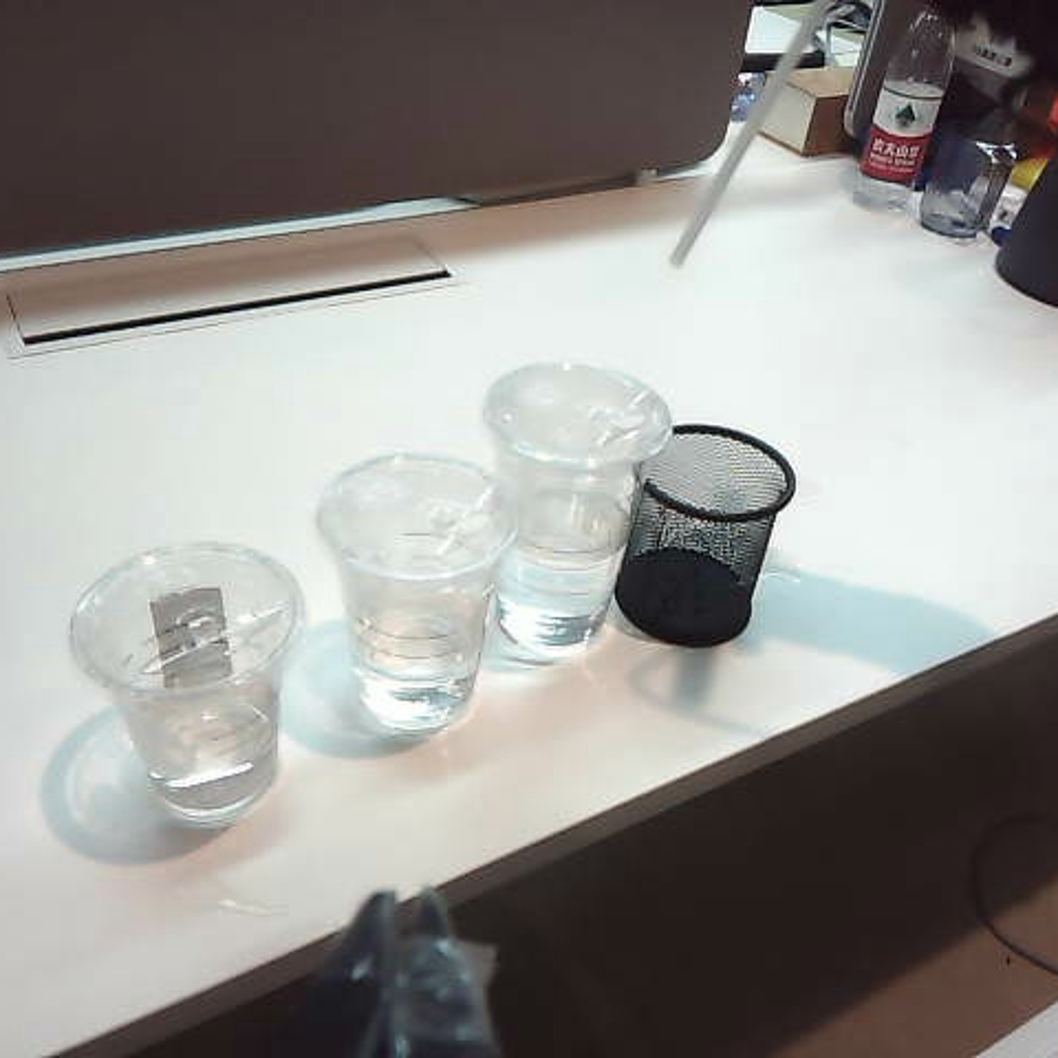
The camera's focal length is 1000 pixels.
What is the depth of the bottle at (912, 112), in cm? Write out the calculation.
Physical size: about 6.3 cm
Edge pixels: (877, 102), (934, 119)
Size in pixels = sqrt((934 - 877)^2 + (119 - 102)^2) = 59 px
Depth = focal length * physical size / size in pixels = 1000 * 6.3 / 59 = 106.8 cm
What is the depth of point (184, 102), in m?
0.87
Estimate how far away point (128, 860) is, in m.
0.46
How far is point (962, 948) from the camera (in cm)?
125.6
